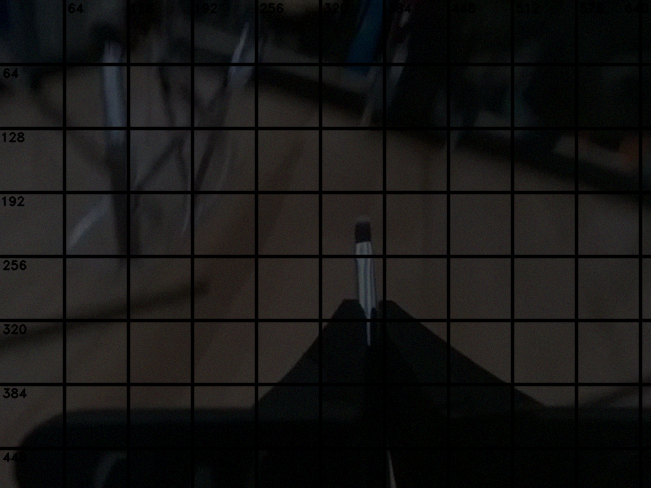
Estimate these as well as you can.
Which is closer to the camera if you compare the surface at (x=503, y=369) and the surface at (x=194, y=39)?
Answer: That would be the surface at (x=503, y=369).
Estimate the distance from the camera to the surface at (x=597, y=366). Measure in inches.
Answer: 11.1 in from the camera.
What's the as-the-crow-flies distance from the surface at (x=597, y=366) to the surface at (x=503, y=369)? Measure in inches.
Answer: It comes to 2.9 in.
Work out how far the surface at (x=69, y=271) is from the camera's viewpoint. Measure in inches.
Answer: Looks like 9.6 in.
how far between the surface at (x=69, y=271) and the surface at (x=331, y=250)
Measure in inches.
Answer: I get 6.4 in.
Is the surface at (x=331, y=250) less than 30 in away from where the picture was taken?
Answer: Yes
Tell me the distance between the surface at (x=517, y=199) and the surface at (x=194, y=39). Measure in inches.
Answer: The distance is about 18.6 in.
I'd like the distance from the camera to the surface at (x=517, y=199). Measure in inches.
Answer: Close to 18.4 in.
